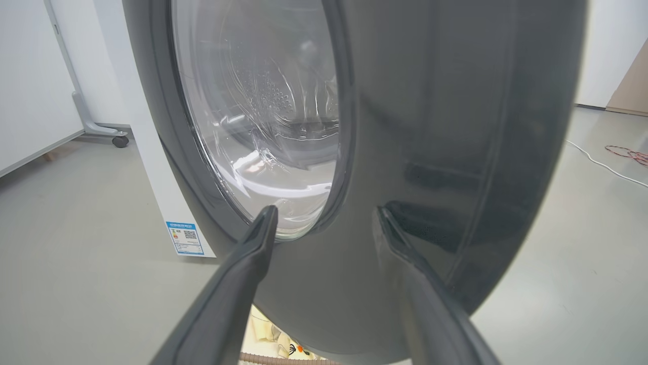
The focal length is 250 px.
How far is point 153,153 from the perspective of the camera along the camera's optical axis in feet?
1.421

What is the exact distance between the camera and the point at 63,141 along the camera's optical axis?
949 mm

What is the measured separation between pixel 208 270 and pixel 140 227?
0.885 ft

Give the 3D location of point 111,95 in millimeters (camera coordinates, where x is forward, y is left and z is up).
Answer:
(1002, 876, 337)

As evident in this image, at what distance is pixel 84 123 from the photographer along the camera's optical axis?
3.364 ft

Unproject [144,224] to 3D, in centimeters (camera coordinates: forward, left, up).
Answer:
(69.9, 50.9, -13.6)

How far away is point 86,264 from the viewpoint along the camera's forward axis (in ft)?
1.885

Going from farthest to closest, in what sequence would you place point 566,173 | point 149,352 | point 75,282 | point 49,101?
point 566,173, point 49,101, point 75,282, point 149,352

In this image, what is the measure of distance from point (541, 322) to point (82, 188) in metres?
1.376

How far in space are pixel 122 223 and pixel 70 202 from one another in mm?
244

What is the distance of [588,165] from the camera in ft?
4.241

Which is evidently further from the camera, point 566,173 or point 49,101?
point 566,173

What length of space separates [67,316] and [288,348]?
459 mm

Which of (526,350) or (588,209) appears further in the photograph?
(588,209)

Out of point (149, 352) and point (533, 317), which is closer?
point (149, 352)

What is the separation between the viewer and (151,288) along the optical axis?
541mm

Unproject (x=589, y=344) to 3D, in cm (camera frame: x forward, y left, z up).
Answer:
(49.7, -57.9, -36.4)

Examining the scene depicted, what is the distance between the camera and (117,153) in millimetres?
1026

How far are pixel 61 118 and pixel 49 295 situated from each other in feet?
2.531

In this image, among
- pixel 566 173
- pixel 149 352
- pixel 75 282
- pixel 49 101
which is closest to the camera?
pixel 149 352

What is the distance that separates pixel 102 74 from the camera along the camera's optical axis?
0.954 metres

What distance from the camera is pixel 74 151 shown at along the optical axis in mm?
1026

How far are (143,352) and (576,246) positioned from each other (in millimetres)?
1184
